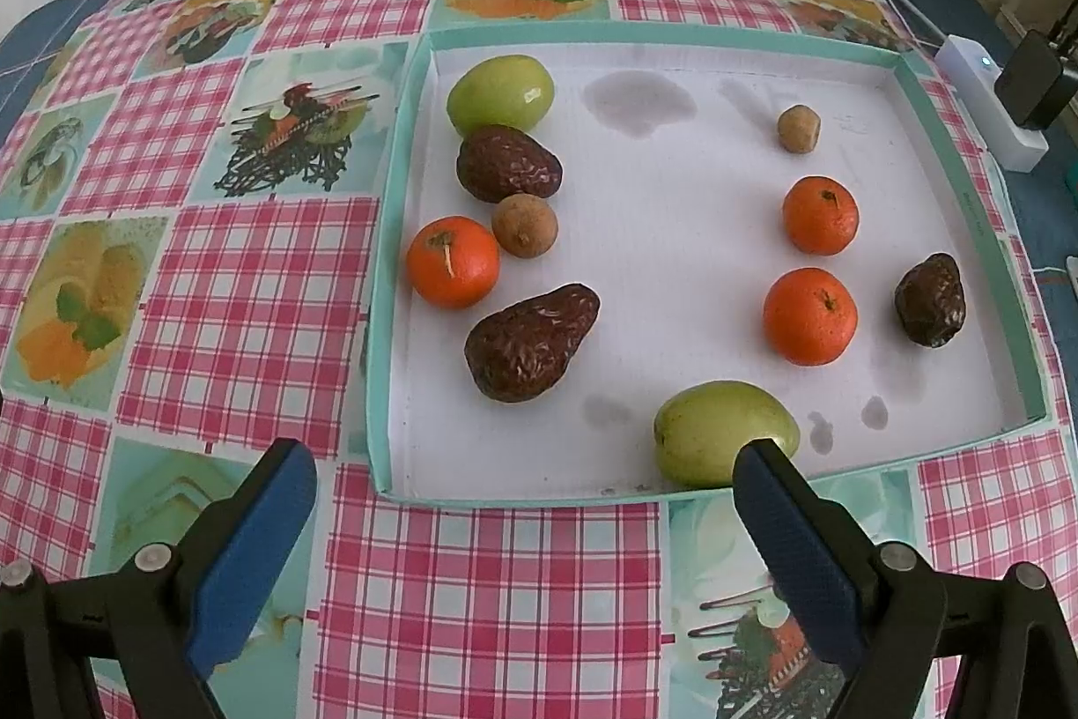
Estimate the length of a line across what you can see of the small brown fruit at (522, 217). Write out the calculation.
Actual span ~ 2.5 cm
Opposite edges: (514, 194), (535, 256)
Apparent span = sqrt((535 - 514)**2 + (256 - 194)**2) = 65 px
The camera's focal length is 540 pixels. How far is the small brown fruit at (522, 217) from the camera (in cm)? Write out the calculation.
Distance from the camera = focal length * actual span / apparent span = 540 * 2.5 / 65 = 20.8 cm
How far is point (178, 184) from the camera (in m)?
0.254
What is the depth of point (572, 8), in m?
0.297
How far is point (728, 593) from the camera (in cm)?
15.7
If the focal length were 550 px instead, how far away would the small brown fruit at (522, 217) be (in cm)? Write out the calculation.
Distance from the camera = focal length * actual span / apparent span = 550 * 2.5 / 65 = 21.2 cm
